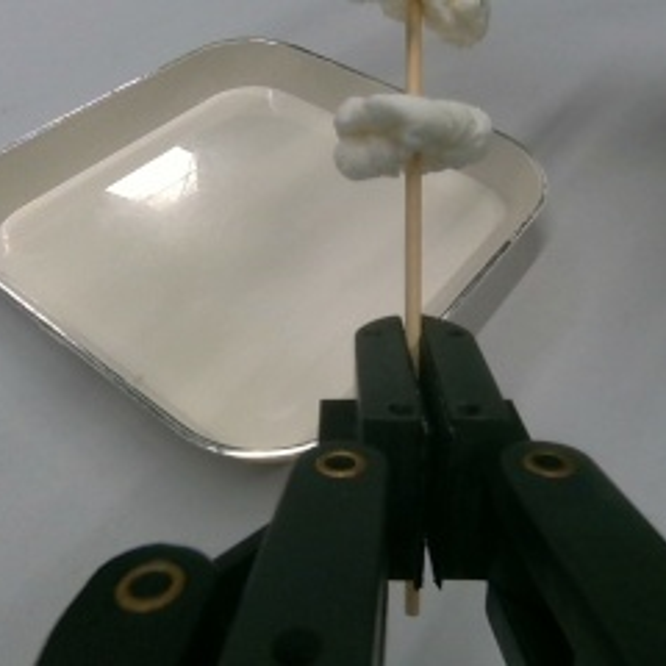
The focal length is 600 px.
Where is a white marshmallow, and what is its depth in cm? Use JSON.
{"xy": [392, 126], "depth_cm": 10.8}
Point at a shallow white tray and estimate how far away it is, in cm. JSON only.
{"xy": [165, 220], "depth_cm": 20.2}
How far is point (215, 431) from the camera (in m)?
0.15
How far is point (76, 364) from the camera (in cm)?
16.7
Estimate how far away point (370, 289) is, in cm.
18.7
